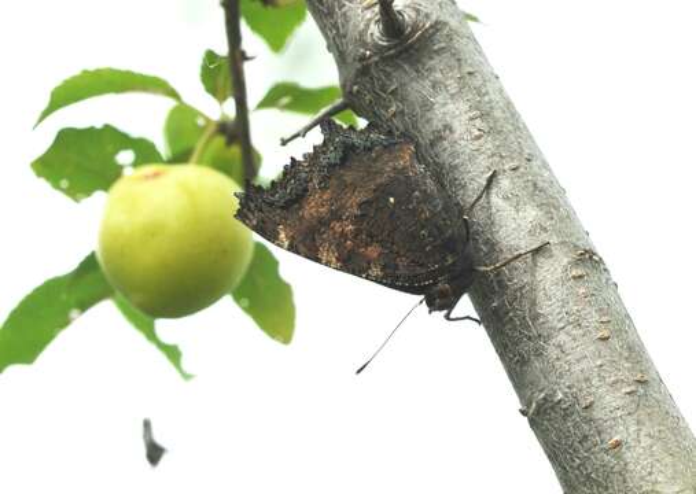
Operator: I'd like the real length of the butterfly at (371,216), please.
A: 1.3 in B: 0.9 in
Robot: A
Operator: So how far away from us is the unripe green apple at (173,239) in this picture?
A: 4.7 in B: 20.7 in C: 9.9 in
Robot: C
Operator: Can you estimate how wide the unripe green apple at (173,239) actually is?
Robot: 0.9 in
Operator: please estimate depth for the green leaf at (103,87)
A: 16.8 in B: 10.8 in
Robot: B
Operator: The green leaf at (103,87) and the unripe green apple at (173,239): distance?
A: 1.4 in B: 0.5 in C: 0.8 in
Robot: A
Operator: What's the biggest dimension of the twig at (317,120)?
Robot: 0.4 in
